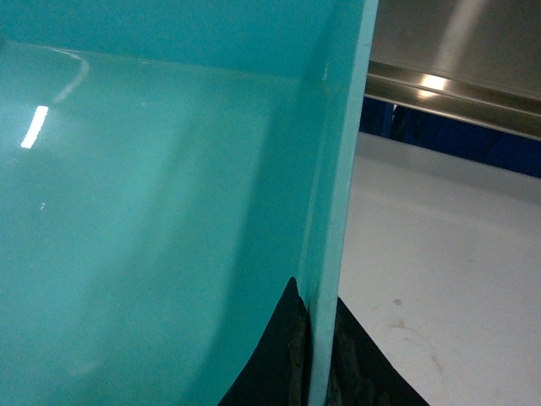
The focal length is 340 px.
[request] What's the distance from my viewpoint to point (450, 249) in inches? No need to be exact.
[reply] around 12 inches
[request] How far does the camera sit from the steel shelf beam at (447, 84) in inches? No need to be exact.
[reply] around 11 inches
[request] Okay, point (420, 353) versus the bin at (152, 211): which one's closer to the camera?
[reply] the bin at (152, 211)
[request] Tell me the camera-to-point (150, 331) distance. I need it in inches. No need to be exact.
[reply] around 6 inches
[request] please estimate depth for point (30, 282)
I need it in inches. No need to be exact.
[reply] around 7 inches
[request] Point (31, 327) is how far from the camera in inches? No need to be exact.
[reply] around 7 inches
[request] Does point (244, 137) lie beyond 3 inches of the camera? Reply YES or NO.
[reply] YES
